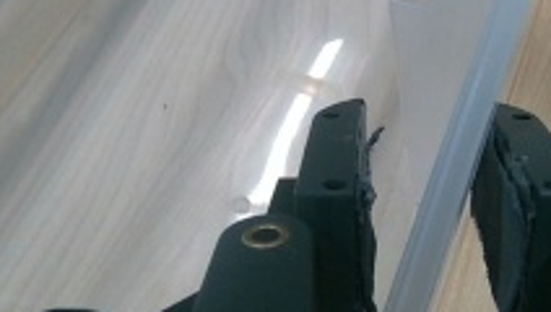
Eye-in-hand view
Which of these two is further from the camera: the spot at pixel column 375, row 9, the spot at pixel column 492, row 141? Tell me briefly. The spot at pixel column 375, row 9 is deeper.
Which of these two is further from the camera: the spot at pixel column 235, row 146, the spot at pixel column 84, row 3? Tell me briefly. The spot at pixel column 84, row 3 is deeper.
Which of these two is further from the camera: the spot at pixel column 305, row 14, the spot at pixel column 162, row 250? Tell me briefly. The spot at pixel column 305, row 14 is deeper.
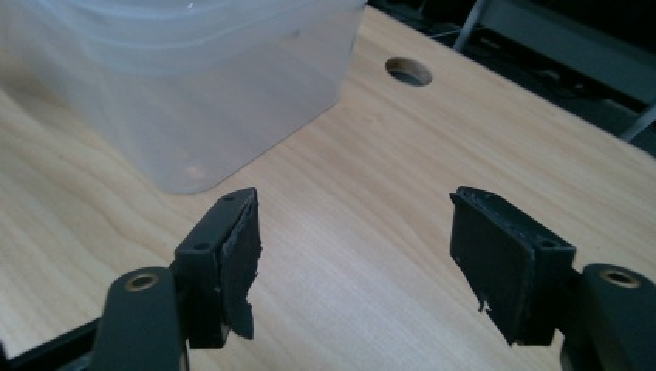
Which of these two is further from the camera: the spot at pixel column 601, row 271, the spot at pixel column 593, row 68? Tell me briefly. The spot at pixel column 593, row 68 is deeper.
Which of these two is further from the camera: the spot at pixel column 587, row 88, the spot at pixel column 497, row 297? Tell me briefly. The spot at pixel column 587, row 88 is deeper.
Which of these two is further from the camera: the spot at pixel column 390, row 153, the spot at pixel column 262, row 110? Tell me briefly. The spot at pixel column 390, row 153 is deeper.
